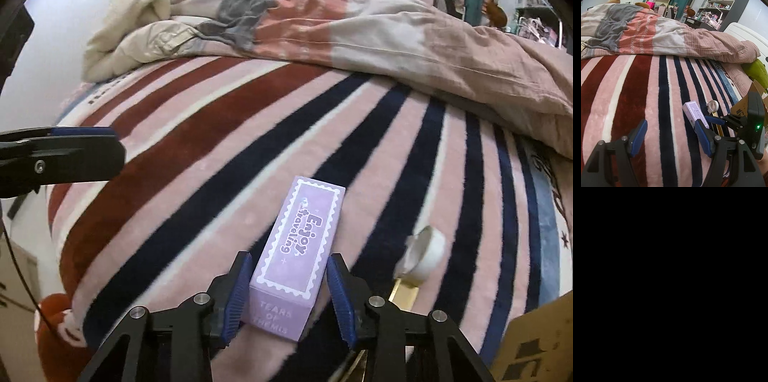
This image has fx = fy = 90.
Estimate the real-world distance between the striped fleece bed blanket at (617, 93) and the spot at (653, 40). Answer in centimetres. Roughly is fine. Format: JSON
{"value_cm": 27}

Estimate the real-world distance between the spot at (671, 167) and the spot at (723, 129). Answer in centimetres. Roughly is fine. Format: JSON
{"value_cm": 21}

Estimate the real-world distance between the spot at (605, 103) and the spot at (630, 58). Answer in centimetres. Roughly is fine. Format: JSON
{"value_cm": 22}

